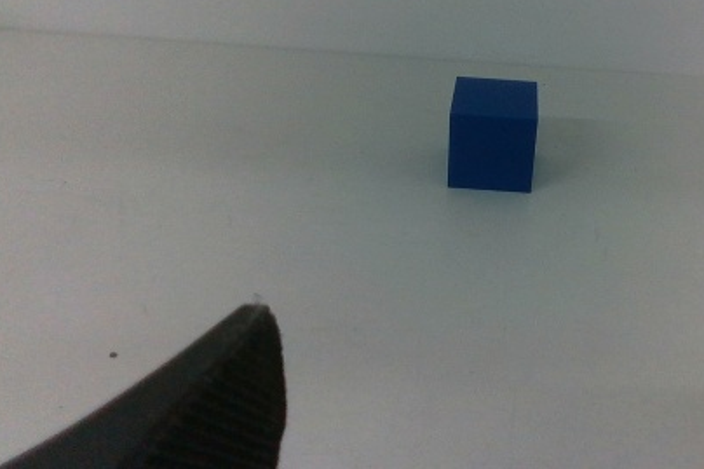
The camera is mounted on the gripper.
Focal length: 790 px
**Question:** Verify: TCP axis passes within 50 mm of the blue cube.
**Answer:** Nope.

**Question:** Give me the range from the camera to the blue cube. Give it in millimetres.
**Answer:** I'd say 456 mm.

